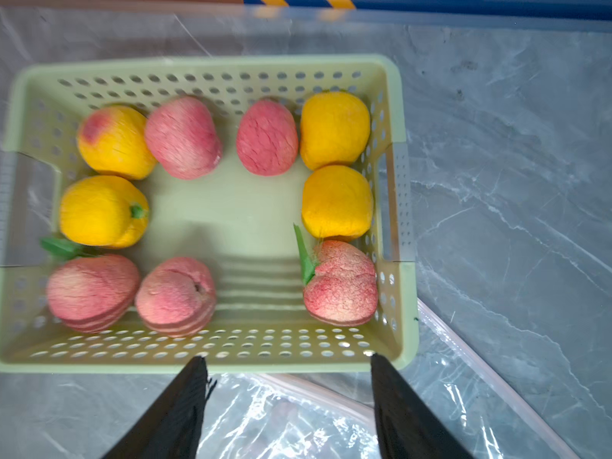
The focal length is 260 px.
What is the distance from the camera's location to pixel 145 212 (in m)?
0.228

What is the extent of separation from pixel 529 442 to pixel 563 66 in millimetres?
358

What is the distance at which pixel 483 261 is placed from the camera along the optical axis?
10.66 inches

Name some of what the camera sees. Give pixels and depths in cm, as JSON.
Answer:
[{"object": "pale green perforated plastic basket", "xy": [203, 75], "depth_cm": 20.4}]

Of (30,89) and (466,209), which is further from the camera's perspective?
(466,209)

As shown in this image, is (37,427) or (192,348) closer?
(192,348)

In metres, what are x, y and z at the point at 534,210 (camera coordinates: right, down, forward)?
(0.231, -0.018, 0.279)

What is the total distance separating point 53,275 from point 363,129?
27.4 centimetres

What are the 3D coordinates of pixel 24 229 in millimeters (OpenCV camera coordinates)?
(-214, 0, 180)

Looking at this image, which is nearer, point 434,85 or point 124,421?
point 124,421

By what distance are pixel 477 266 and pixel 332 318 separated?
167 mm

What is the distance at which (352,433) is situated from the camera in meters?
0.246

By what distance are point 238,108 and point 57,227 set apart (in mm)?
185

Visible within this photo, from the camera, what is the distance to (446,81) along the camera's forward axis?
0.290m

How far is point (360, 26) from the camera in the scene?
0.972 ft

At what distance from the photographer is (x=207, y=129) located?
212 millimetres

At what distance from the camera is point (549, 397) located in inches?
10.24

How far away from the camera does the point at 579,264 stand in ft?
0.905
